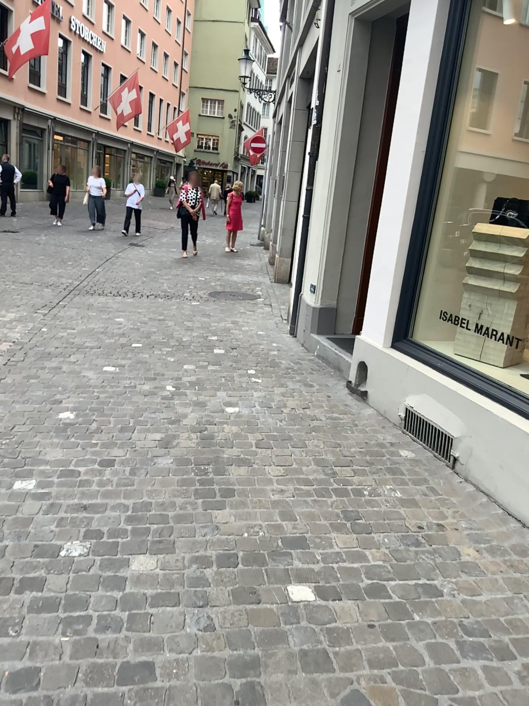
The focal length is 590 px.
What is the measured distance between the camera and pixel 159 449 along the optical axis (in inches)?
123

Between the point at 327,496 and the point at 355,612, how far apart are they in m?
0.80

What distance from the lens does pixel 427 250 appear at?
3830 mm

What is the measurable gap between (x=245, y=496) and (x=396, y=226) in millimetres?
2026

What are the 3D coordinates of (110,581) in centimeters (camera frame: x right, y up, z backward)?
(-54, -83, -205)

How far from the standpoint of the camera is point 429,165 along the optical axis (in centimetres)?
367

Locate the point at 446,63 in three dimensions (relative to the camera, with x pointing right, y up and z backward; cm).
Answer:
(110, 169, -353)

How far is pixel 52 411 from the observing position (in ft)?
11.5

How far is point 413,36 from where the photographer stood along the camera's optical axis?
11.8ft

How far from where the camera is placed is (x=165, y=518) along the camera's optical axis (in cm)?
247

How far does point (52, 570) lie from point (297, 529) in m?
0.97

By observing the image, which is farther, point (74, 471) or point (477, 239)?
point (477, 239)

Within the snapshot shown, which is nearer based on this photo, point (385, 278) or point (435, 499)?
point (435, 499)

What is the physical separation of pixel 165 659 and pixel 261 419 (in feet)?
6.59

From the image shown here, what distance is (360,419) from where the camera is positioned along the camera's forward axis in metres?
3.77

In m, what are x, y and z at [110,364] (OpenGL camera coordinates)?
(-1.17, -0.14, -4.50)

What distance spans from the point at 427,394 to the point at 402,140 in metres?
1.60

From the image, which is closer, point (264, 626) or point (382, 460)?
point (264, 626)

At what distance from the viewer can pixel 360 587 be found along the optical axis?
2127 mm

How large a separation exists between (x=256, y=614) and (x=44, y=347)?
3436mm

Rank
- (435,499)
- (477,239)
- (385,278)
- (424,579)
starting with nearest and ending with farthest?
(424,579)
(435,499)
(477,239)
(385,278)

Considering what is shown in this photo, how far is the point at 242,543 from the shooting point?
92.0 inches

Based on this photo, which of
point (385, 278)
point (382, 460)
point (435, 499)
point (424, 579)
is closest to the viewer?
point (424, 579)
